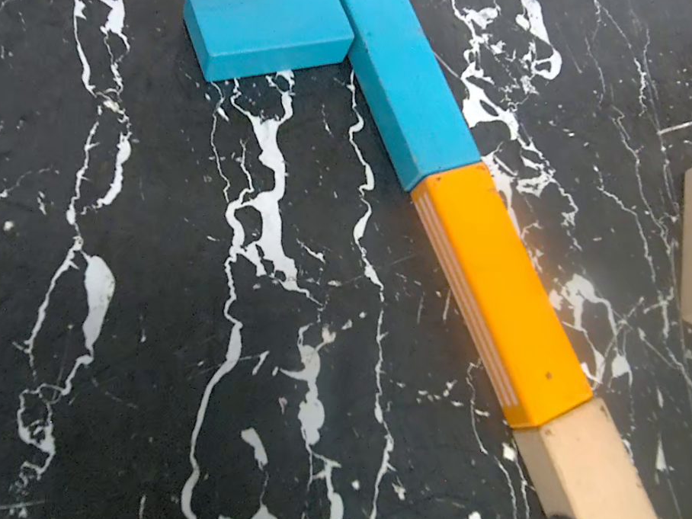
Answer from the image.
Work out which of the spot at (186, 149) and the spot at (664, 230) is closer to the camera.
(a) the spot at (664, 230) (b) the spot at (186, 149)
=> b
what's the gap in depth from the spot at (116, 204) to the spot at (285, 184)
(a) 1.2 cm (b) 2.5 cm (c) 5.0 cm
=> b
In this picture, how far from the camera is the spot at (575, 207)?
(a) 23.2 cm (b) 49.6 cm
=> a
